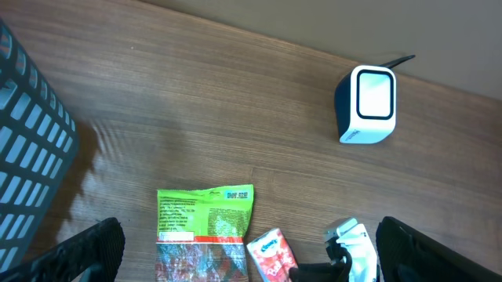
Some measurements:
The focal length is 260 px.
Sweeping sideways from the photo's centre, which direction gets you to the edge without ever passing the white barcode scanner, right or left?
left
Pulling the white barcode scanner toward the side edge of the photo it's farthest from: left or right?
left
